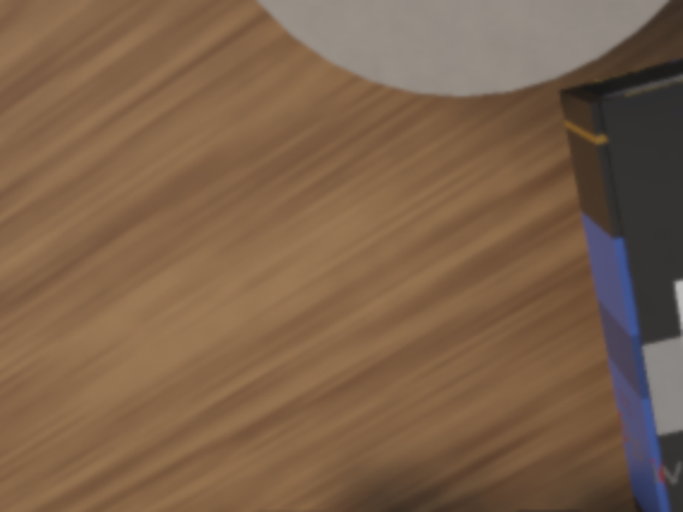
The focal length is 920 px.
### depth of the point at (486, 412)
13.7 cm

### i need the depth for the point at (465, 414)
13.7 cm

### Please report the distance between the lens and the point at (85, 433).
13.8 cm

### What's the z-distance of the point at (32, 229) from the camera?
12.9 cm

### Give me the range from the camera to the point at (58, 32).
12.2 cm

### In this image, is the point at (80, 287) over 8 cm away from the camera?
yes

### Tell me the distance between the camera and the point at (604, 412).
13.7 cm

